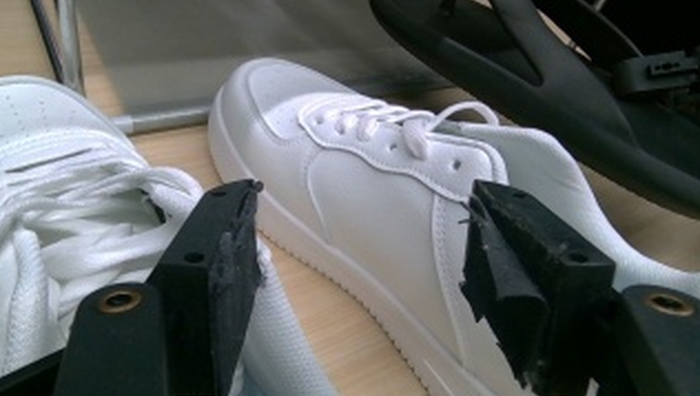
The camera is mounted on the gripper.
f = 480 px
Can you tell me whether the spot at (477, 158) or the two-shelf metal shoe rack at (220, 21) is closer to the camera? The spot at (477, 158)
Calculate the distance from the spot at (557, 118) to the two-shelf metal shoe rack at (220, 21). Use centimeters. ~29.1 centimeters
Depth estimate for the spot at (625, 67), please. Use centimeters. ~31.5 centimeters
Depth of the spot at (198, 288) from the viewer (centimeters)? ~7.1 centimeters
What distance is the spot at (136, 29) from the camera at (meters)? ~0.374 meters
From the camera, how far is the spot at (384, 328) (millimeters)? ~239 millimeters
